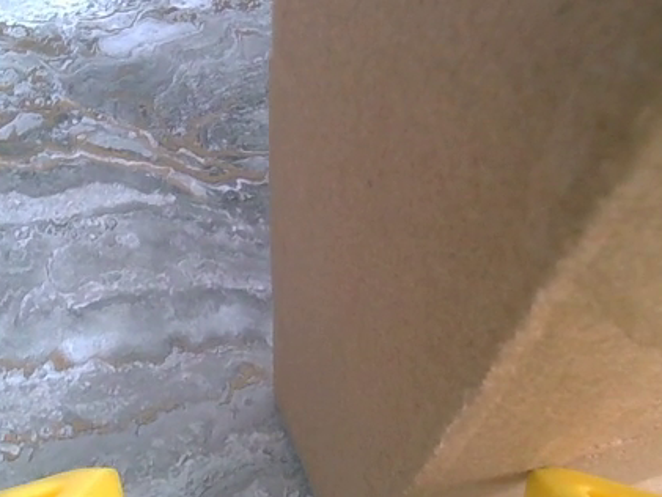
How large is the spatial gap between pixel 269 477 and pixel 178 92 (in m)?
0.142

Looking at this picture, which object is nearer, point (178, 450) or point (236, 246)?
point (178, 450)

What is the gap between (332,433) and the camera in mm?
123

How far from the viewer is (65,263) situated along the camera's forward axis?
0.592 ft

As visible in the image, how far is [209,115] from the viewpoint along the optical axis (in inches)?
8.85

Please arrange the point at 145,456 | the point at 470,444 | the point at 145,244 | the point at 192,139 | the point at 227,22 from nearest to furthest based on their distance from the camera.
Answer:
the point at 470,444 → the point at 145,456 → the point at 145,244 → the point at 192,139 → the point at 227,22

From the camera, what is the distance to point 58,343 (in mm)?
167

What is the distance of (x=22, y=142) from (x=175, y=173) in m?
0.050

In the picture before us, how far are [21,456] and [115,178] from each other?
91mm

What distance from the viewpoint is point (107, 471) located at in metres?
0.087

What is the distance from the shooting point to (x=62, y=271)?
17.9 cm

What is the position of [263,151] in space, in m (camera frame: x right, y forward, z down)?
(-0.024, 0.221, -0.034)

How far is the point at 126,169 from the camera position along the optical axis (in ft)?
0.669

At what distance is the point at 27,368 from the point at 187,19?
0.155 meters

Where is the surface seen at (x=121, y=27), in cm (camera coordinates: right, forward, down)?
(-8.1, 23.9, -8.6)

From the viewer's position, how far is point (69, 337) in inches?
6.65

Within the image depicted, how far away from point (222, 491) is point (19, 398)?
58 mm

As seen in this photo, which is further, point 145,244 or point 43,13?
point 43,13

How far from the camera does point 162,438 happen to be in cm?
16.0

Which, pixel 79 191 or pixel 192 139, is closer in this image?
pixel 79 191

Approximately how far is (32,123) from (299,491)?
14.8cm

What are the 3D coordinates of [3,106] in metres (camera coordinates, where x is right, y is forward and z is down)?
(-0.111, 0.207, -0.048)

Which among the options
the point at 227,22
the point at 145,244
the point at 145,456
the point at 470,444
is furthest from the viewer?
the point at 227,22
